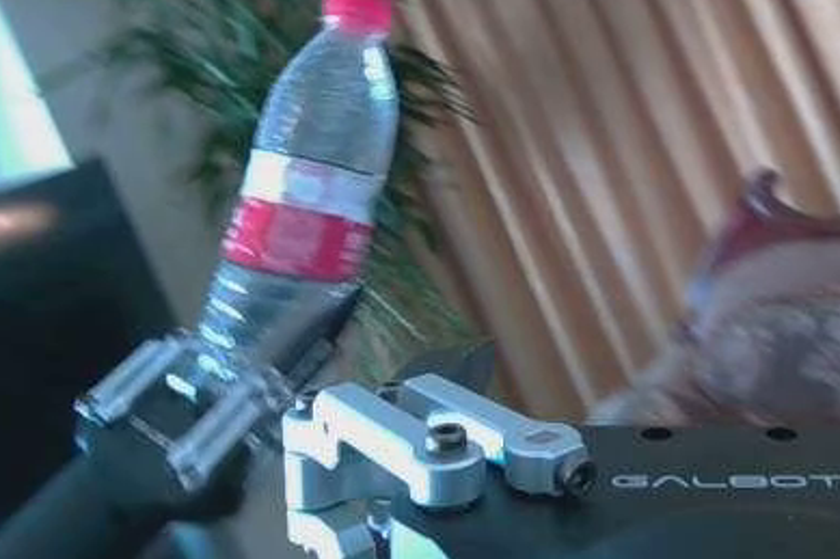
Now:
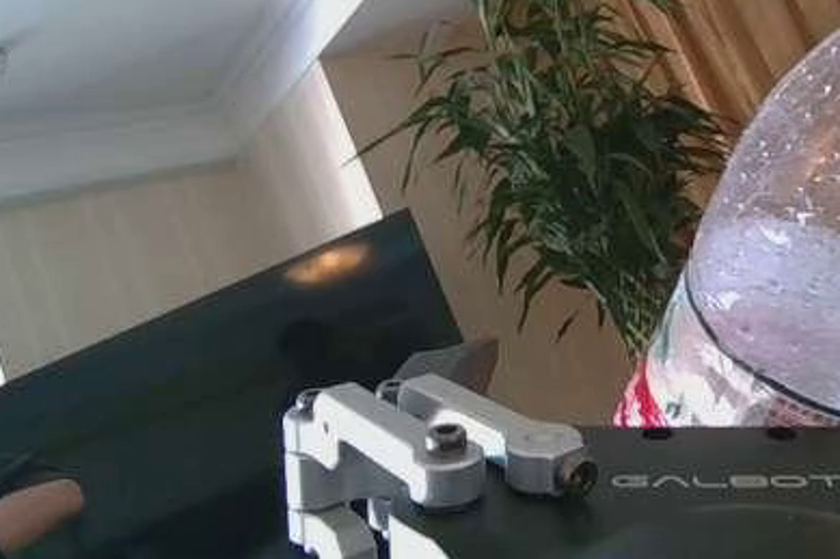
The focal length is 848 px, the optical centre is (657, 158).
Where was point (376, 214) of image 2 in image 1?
[61, 158]
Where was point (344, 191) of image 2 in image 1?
[18, 130]
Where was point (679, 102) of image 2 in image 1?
[411, 53]
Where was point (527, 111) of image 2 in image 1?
[245, 52]
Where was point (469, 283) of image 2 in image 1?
[176, 238]
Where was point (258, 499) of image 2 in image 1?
out of view
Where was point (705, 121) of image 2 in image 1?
[437, 73]
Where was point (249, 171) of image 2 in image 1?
out of view
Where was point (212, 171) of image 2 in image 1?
out of view
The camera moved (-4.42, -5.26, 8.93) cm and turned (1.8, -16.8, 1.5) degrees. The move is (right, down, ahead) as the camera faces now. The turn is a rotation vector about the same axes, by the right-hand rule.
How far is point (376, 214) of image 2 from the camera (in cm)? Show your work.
Same point in image 1: (61, 158)
Lens distortion: too large to triangulate
Depth by eye ≈ 271.1 cm
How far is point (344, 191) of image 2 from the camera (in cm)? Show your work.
Same point in image 1: (18, 130)
Lens distortion: too large to triangulate
Depth by eye ≈ 281.3 cm
